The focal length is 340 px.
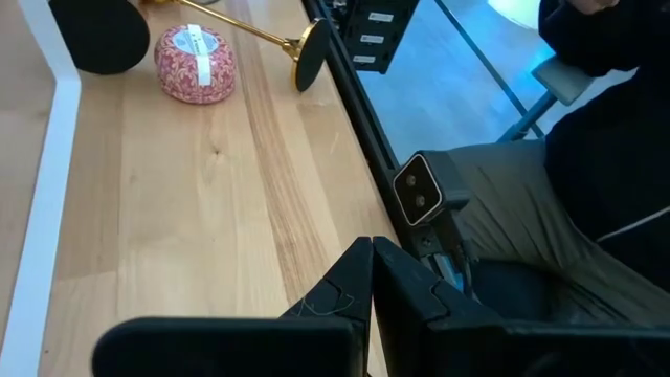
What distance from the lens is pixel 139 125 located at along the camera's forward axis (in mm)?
261

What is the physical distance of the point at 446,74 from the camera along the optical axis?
80.37 inches

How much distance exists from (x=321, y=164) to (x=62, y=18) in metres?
0.211

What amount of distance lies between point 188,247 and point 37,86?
7.03 inches

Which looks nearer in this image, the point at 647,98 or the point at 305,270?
the point at 305,270

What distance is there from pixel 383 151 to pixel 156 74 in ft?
0.698

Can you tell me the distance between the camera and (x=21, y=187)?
8.30 inches

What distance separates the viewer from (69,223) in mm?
207

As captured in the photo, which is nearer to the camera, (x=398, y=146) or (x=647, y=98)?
(x=647, y=98)

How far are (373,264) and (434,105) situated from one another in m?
1.880

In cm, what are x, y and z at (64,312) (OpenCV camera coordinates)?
(-14.8, 6.5, 18.1)

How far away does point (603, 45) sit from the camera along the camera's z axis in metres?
0.533

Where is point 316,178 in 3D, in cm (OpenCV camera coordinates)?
(-1.8, -1.1, 28.1)

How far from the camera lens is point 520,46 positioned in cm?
258.4

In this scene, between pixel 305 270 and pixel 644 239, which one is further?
pixel 644 239

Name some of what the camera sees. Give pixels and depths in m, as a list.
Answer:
- seated person [544, 209]: 0.607 m

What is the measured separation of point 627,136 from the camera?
514 millimetres

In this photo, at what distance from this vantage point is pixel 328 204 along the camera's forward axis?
269 millimetres
